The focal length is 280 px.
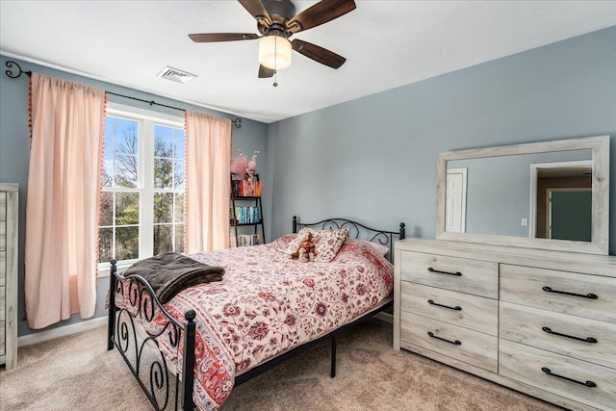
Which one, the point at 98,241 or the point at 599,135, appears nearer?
the point at 599,135

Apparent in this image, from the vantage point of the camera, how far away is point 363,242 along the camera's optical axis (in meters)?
3.03

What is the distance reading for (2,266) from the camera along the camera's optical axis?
2.12 metres

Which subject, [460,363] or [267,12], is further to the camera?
[460,363]

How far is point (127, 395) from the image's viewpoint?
1.90 metres

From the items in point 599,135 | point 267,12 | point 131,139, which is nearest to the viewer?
point 267,12

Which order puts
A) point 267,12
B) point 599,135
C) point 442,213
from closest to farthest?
1. point 267,12
2. point 599,135
3. point 442,213

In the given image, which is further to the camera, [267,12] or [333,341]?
[333,341]

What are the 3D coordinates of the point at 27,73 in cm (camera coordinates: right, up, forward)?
(-252, 119, 256)

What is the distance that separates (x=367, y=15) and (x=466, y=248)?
1.86 meters

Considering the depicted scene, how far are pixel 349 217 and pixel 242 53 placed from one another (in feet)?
6.90

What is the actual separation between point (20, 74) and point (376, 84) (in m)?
3.33

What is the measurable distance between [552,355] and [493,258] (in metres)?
0.66

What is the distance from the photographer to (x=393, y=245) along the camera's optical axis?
3094 millimetres

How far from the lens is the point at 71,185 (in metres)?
2.74

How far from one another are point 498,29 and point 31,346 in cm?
460

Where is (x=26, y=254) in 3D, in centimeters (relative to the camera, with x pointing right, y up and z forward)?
(-249, -43, 252)

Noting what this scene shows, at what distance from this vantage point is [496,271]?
2037mm

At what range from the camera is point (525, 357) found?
1.91 metres

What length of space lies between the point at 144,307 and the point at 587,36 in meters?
3.65

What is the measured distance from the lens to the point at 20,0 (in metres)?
1.81

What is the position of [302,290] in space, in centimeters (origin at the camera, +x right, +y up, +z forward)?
(-4, -59, 200)

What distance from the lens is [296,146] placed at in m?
4.16
